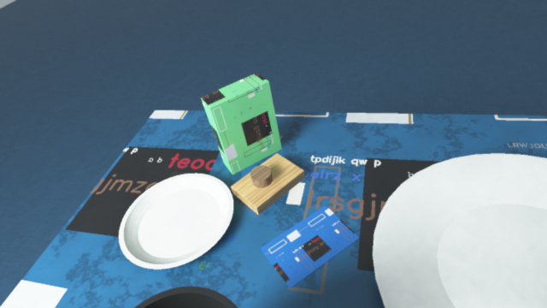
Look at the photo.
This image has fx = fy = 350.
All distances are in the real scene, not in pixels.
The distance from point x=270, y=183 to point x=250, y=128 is 2.8 inches.
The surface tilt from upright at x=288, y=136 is 90°.
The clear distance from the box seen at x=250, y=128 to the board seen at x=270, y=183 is 0.6 inches.
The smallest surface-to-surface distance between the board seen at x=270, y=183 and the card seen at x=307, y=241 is 1.5 inches.
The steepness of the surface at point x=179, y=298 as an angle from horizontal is 89°.
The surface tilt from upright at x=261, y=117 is 0°.
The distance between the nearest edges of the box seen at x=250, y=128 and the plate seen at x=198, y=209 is 0.8 inches.
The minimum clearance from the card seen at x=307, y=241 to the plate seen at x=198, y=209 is 1.7 inches.
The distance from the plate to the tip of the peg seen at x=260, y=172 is 0.5 inches.
